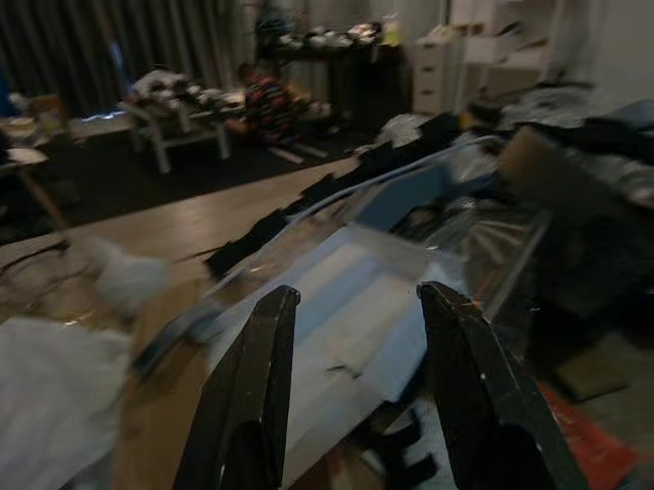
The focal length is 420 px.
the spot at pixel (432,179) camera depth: 13.3 inches
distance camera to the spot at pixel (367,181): 13.3 inches
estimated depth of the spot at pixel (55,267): 15.9 inches
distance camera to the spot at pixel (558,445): 2.5 inches
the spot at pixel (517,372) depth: 2.9 inches
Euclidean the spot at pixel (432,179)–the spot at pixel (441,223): 1.5 inches
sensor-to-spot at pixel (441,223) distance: 12.9 inches
